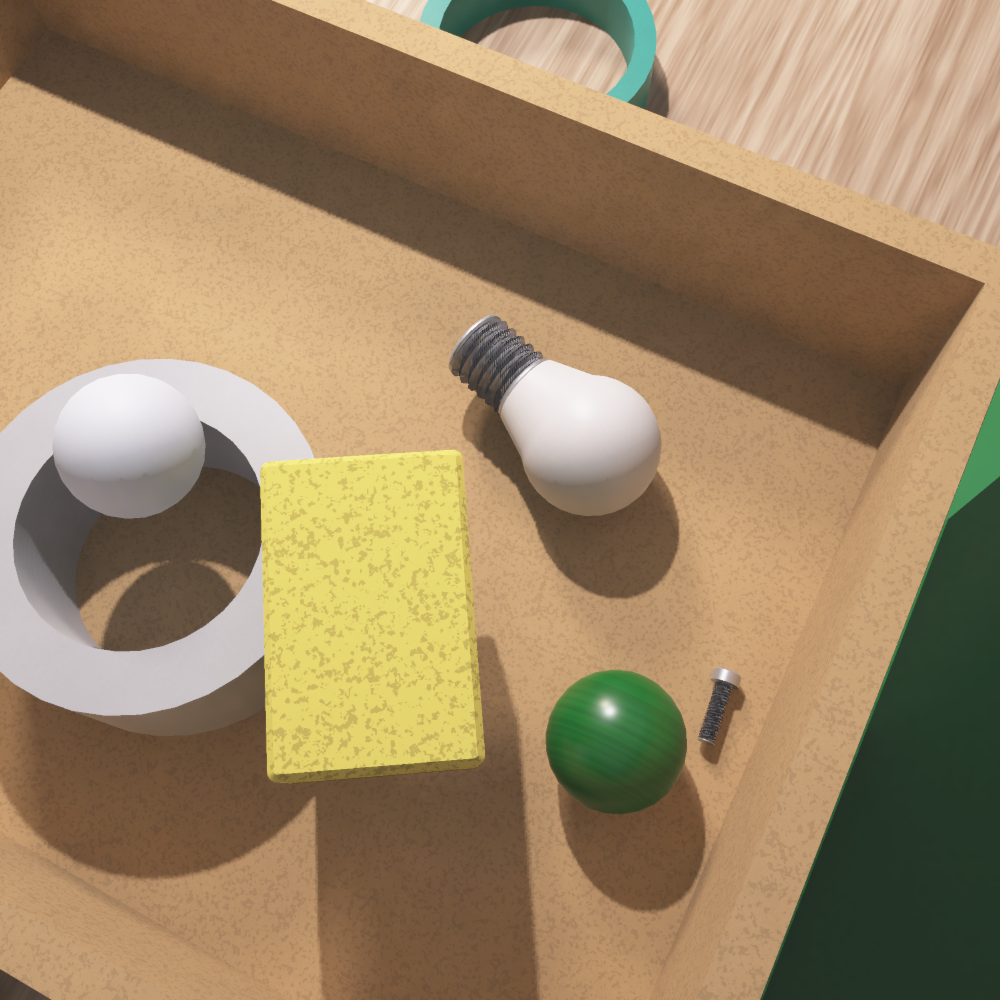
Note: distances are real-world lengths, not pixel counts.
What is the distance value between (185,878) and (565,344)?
0.729ft

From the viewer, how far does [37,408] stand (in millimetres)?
337

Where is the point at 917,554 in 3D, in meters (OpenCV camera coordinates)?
(0.113, 0.015, 0.292)

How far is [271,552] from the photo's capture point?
287mm

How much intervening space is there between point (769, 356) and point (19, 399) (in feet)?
0.899

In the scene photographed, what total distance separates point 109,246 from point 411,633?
22.4 cm

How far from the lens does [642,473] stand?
34.2cm

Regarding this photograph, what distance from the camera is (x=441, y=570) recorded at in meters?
0.288

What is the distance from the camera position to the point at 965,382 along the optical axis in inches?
12.13

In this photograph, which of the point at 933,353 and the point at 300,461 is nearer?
the point at 300,461

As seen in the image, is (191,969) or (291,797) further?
(291,797)

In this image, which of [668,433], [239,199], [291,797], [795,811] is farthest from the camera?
[239,199]

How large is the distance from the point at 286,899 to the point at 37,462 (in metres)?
0.156

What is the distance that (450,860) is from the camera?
33.6 centimetres

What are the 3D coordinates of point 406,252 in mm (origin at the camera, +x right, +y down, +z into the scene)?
(-36, -94, 409)

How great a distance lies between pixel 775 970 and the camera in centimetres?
118.7

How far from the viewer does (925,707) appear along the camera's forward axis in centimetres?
108.9
